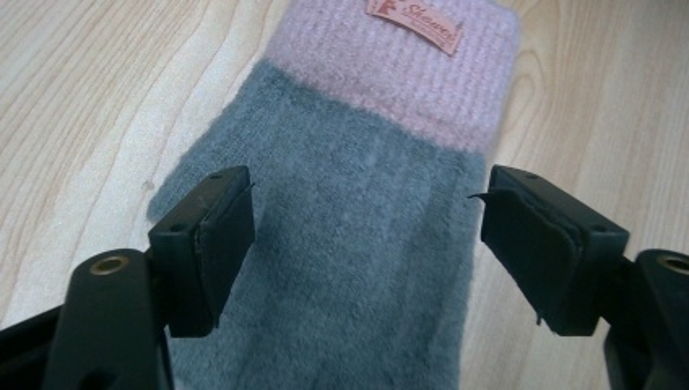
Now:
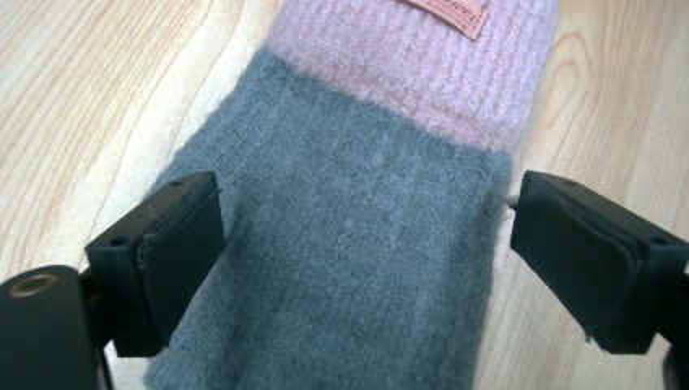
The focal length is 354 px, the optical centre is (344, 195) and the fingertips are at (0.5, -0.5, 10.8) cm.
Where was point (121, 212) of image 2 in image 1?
[115, 203]
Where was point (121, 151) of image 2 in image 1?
[115, 147]
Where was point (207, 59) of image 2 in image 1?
[199, 64]
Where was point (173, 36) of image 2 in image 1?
[167, 42]
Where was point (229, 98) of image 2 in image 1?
[232, 105]
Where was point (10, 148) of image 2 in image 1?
[6, 142]
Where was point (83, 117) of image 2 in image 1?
[79, 115]
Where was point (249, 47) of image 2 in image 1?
[239, 55]
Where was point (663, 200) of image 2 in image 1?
[605, 197]
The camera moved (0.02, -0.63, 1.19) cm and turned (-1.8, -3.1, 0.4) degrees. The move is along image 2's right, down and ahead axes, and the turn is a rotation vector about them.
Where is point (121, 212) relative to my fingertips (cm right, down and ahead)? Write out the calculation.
In image 1: (115, 203)
Lens distortion: small
Corrected for the turn = (115, 203) rotated by (1.8, 3.1, -0.4) degrees = (141, 193)
Shift in x = 141 - 121 = 20 px
Pixels from centre = 141 - 344 = -203 px
Depth = (focal length × move right - pixels from centre × move ahead) / shift = (354 × 0.02 - (-203) × 1.19) / 20 = (7.08 - (-241.57)) / 20 = 248.65 / 20 = 12.4 cm
Right of the camera = (x - centre x) × depth / focal length = (121 - 344) × 12.4 / 354 = -7.8 cm
Down from the camera = (y - centre y) × depth / focal length = (212 - 195) × 12.4 / 354 = 0.6 cm
Offset = (right, down, depth) - fingertips = (-7.8, 0.6, 12.4) - (0.5, -0.5, 10.8) = (-8.3, 1.1, 1.6) cm
Would the fingertips close on that exact spot? no
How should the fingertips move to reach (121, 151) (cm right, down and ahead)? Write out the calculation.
In image 1: (115, 147)
Lens distortion: small
Corrected for the turn = (115, 147) rotated by (1.8, 3.1, -0.4) degrees = (140, 139)
Shift in x = 140 - 121 = 19 px
Pixels from centre = 140 - 344 = -204 px
Depth = (focal length × move right - pixels from centre × move ahead) / shift = (354 × 0.02 - (-204) × 1.19) / 19 = (7.08 - (-242.76)) / 19 = 249.84 / 19 = 13.1 cm
Right of the camera = (x - centre x) × depth / focal length = (121 - 344) × 13.1 / 354 = -8.3 cm
Down from the camera = (y - centre y) × depth / focal length = (151 - 195) × 13.1 / 354 = -1.6 cm
Offset = (right, down, depth) - fingertips = (-8.3, -1.6, 13.1) - (0.5, -0.5, 10.8) = (-8.8, -1.1, 2.3) cm
Would the fingertips close on that exact spot? no
